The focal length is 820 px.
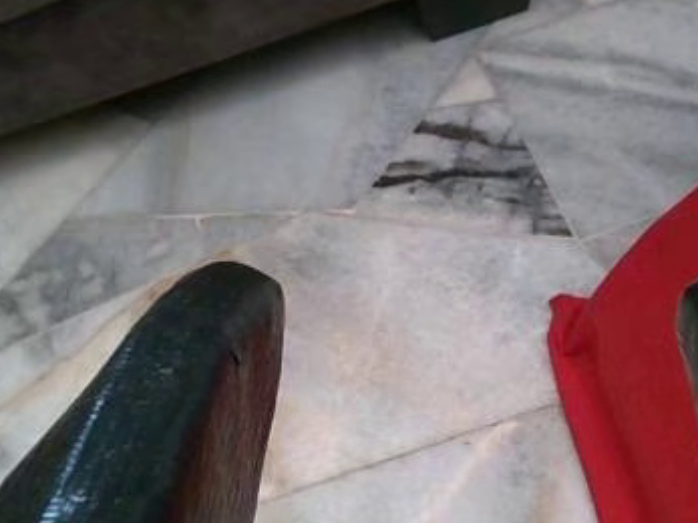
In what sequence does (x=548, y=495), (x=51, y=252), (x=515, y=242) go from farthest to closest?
(x=51, y=252) > (x=515, y=242) > (x=548, y=495)

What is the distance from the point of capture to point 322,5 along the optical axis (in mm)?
792

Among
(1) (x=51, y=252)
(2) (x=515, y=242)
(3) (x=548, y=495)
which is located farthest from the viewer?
(1) (x=51, y=252)

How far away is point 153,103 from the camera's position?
0.927 m

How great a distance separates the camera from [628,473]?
1.785 ft

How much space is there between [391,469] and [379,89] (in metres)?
0.408

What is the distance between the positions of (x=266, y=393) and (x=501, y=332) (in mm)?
587

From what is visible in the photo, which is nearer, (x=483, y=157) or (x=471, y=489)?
(x=471, y=489)

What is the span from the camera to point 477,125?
0.798m

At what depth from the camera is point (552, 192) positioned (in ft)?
2.405

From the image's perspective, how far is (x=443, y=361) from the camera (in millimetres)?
668

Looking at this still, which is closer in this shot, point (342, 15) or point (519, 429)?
point (519, 429)

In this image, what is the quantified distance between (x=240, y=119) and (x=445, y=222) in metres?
0.269

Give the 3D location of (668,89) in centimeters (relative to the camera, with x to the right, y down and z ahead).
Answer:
(30.8, -16.6, 76.3)

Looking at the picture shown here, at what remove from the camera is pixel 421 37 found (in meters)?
0.886

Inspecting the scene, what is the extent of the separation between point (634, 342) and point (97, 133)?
0.633 meters

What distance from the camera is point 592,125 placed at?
2.504ft

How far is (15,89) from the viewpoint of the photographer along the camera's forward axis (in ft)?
2.605

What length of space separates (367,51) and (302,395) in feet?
1.322

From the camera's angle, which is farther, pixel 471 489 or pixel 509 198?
pixel 509 198

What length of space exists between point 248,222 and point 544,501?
0.383 meters

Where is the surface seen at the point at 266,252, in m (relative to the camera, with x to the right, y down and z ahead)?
(-0.074, -0.009, 0.775)

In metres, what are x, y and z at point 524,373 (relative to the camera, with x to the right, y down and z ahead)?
(0.139, 0.088, 0.643)
